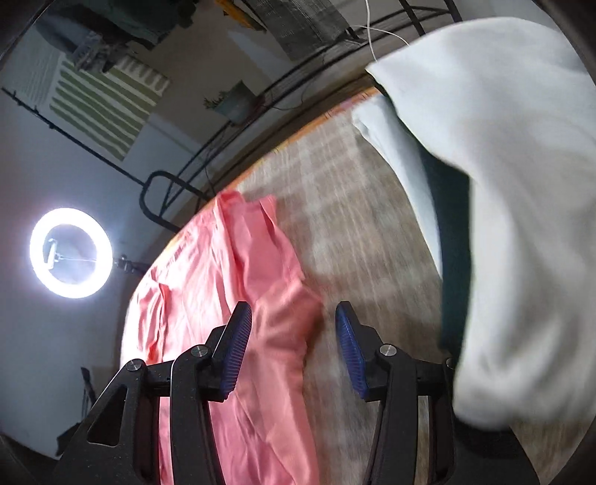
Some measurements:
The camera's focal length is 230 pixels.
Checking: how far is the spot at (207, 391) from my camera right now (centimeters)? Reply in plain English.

Looks like 6.2 centimeters.

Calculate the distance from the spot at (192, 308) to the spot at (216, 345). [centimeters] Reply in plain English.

16.1 centimeters

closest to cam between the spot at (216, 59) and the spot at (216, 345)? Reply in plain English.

The closer one is the spot at (216, 345).

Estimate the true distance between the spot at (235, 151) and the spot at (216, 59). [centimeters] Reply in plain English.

Best guess: 57.4 centimeters.

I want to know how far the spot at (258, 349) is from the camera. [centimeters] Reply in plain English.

The spot at (258, 349) sits about 12.9 centimeters away.

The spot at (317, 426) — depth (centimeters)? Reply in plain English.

Approximately 10.2 centimeters.

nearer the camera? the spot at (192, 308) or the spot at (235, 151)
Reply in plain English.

It's the spot at (192, 308).

